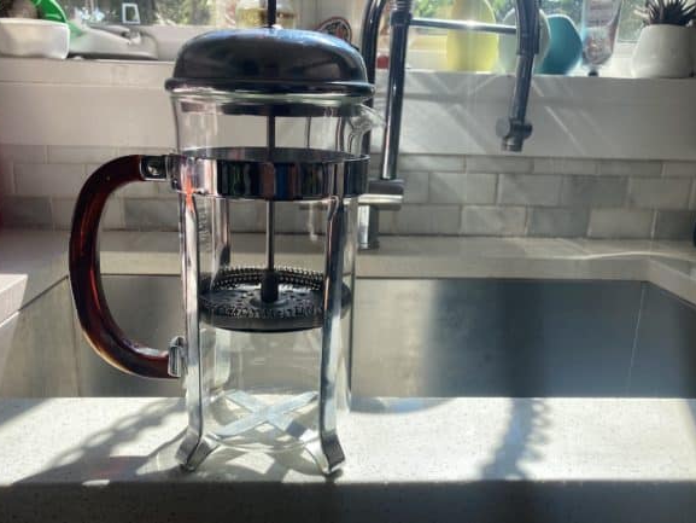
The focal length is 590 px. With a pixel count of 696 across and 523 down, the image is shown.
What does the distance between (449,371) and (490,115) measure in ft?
1.45

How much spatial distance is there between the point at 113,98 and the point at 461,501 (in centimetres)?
84

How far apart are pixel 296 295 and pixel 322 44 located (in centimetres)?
18

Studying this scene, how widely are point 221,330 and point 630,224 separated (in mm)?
945

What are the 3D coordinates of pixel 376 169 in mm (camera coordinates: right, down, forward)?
(48, -154, 991)

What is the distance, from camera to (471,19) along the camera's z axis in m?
1.05

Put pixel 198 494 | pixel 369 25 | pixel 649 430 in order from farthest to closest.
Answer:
pixel 369 25
pixel 649 430
pixel 198 494

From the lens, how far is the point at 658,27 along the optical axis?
3.46 ft

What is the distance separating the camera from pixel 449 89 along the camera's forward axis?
3.30ft

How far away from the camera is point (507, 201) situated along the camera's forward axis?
107 centimetres

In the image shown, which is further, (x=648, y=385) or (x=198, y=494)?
(x=648, y=385)

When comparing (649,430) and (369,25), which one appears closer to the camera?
(649,430)

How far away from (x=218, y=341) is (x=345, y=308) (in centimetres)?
10

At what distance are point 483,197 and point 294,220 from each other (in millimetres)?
346

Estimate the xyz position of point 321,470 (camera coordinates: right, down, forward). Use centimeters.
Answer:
(-2, 13, 37)

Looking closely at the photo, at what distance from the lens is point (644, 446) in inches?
16.1

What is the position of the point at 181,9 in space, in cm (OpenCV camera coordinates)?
(-31, -48, 111)

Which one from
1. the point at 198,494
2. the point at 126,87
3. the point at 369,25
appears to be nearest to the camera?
the point at 198,494

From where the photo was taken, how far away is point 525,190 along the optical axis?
3.50 ft

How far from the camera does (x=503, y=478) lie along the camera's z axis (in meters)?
0.37

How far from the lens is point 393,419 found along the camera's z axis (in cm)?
44

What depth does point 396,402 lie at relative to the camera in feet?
1.53
